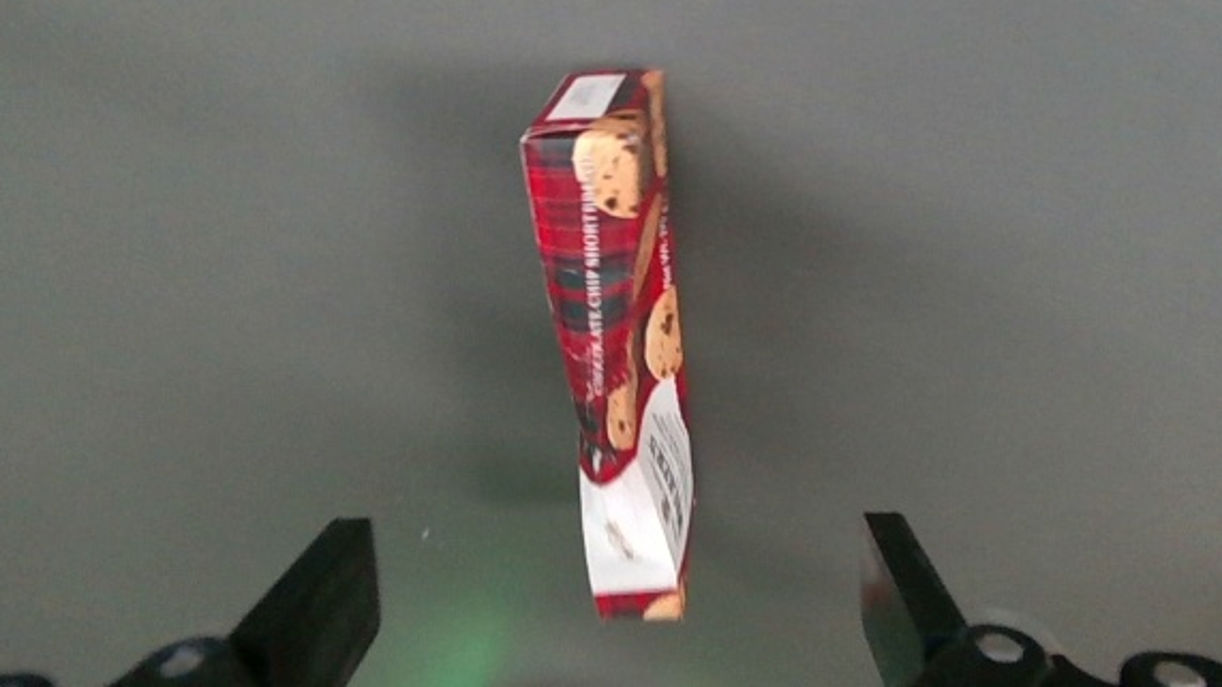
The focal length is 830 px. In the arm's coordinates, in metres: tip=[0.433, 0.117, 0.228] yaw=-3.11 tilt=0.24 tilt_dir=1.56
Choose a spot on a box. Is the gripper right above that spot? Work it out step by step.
Box: at (593, 155)
Going straight down, the gripper lands at: (641, 234)
Offset right in the image ≈ -0.015 m
Offset up in the image ≈ 0.032 m
Image right, in the arm's axes = (cos(yaw), sin(yaw)) = (cos(-3.11), sin(-3.11)) = (-1.000, -0.032)
Image up, in the arm's axes = (-sin(yaw), cos(yaw)) = (0.032, -1.000)
Move = offset right * image right + offset up * image up = -0.015 * (-1.000, -0.032) + 0.032 * (0.032, -1.000) = (0.016, -0.032) m
Target = tip + move = (0.433, 0.117) + (0.016, -0.032) = (0.449, 0.085) m
Distance to move = sqrt(0.016^2 + (-0.032)^2) = 0.036 m
Lined up (within 0.02 m)? 0.036 >= 0.02, so no
